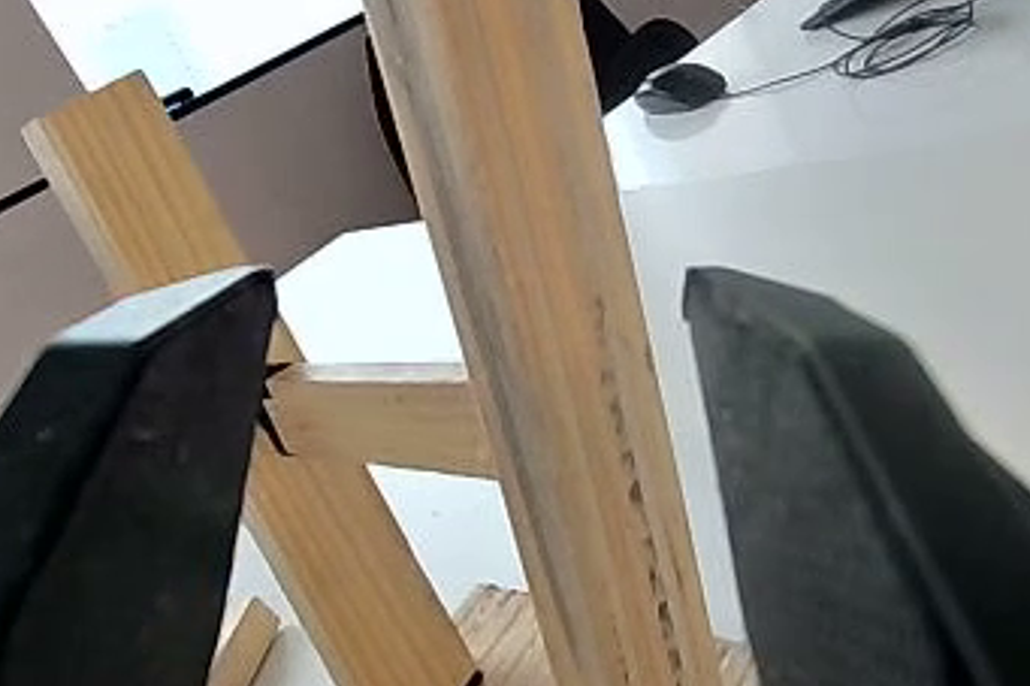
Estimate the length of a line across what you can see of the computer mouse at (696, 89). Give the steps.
True size ≈ 8.5 cm
Edges: (641, 89), (726, 89)
Apparent size = 726 − 641 = 85 px
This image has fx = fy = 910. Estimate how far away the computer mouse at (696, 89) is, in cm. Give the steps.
Depth = focal length × true size ÷ apparent size = 910 × 8.5 ÷ 85 = 91.0 cm
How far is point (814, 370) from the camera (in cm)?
7.3
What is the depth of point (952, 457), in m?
0.065
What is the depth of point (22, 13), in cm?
150.3
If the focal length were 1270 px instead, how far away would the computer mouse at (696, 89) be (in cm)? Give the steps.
Depth = focal length × true size ÷ apparent size = 1270 × 8.5 ÷ 85 = 127.0 cm
